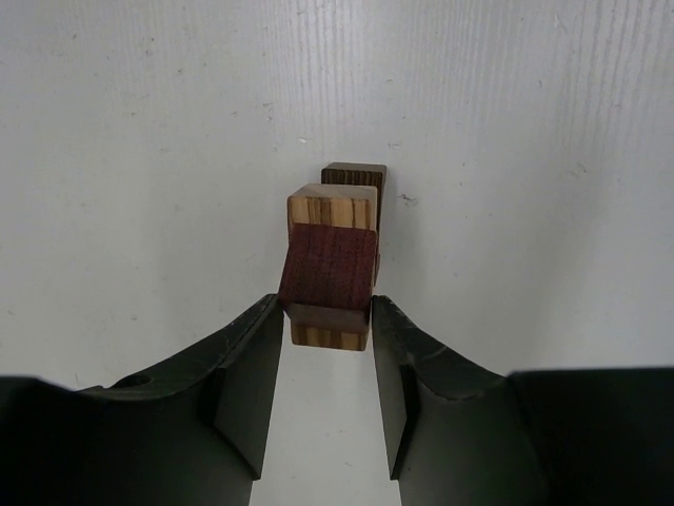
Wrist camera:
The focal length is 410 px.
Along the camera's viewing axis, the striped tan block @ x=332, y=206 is 141 mm out.
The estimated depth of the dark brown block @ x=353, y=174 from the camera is 193 mm.
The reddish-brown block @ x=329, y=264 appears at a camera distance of 141 mm.
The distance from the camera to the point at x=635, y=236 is 210 mm.
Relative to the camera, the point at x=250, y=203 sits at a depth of 238 mm.
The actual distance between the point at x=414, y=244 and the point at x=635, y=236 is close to 113 mm.
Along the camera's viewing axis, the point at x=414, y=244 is 230 mm out.
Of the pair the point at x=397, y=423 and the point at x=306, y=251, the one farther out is the point at x=306, y=251.
